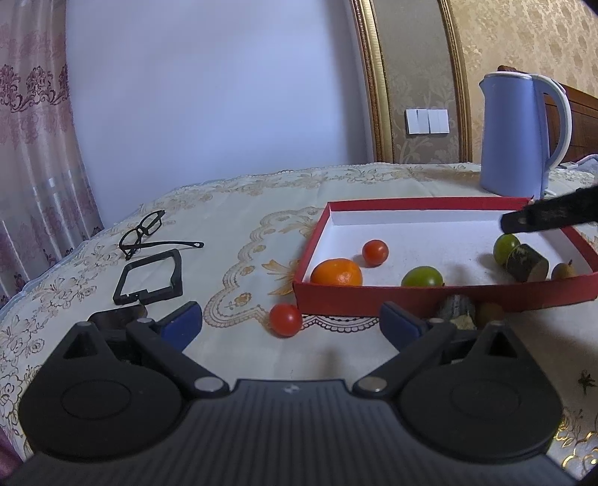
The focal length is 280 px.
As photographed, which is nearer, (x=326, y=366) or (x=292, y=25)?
(x=326, y=366)

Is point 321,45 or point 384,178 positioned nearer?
point 384,178

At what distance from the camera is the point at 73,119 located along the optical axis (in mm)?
908

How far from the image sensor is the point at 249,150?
1.011m

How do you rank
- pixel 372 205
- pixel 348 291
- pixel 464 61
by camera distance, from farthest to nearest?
pixel 464 61, pixel 372 205, pixel 348 291

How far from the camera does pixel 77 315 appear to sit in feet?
0.865

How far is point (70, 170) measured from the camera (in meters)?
0.952

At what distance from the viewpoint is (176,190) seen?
795 mm

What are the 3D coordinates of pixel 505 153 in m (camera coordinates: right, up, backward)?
(0.386, 0.150, -0.376)

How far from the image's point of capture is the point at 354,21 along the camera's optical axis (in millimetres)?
733

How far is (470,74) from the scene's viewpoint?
2.609 feet

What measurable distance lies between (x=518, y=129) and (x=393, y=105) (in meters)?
0.581

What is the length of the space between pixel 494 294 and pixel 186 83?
1111mm

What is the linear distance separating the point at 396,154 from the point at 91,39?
141.5cm

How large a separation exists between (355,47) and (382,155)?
1.343ft

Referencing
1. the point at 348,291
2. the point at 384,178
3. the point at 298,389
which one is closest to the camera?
the point at 298,389

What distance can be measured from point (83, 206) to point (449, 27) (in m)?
1.728

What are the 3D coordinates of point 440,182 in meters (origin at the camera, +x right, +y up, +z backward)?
(0.306, 0.111, -0.510)

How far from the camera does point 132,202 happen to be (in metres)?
1.087

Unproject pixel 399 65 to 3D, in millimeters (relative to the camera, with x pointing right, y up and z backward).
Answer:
(379, 602, -791)

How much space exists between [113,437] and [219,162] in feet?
3.506

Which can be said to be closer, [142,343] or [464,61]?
[142,343]

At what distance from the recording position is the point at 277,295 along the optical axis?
0.264m
